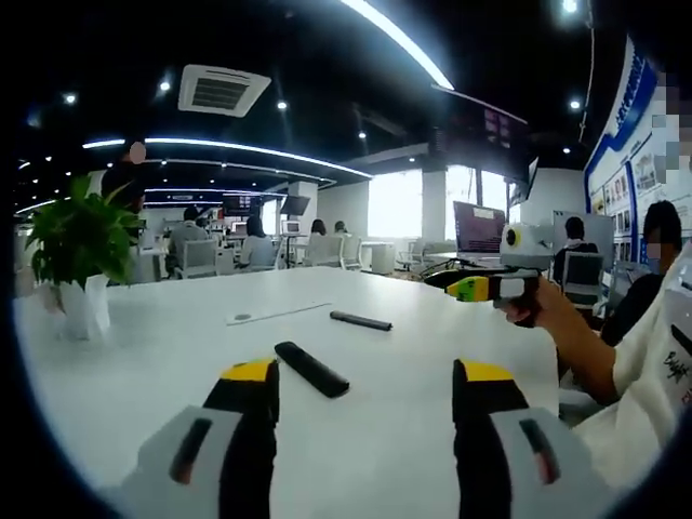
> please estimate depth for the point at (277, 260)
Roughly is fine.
268 centimetres
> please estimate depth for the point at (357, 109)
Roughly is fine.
293 centimetres
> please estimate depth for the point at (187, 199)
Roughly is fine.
487 centimetres
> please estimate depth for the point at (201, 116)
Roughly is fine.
227 centimetres
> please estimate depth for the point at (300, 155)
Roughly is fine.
425 centimetres
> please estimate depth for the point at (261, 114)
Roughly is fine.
272 centimetres
